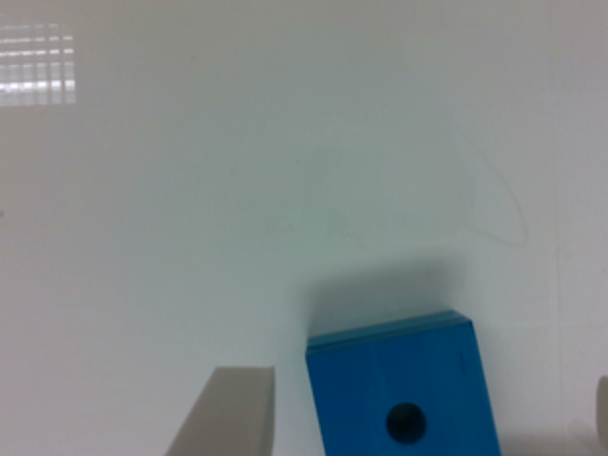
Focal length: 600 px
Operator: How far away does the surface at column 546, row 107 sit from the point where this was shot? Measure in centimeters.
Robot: 27.0
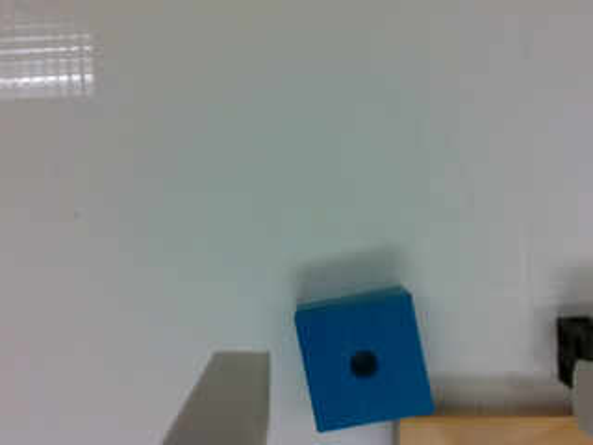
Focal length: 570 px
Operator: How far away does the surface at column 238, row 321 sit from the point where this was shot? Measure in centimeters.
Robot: 35.7
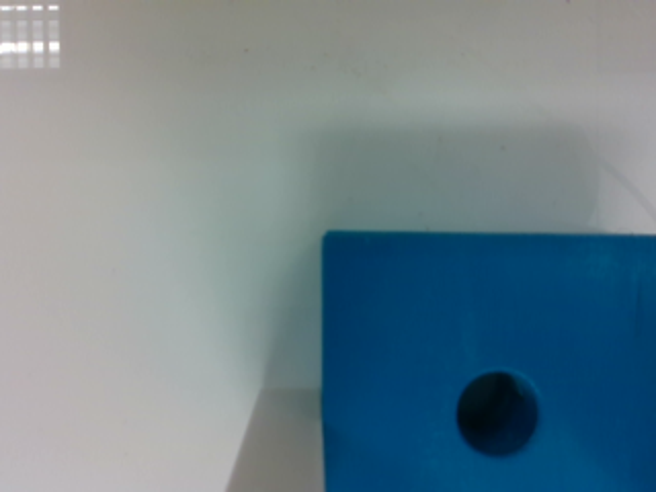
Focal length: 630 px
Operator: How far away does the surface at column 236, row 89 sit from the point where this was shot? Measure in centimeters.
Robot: 14.9
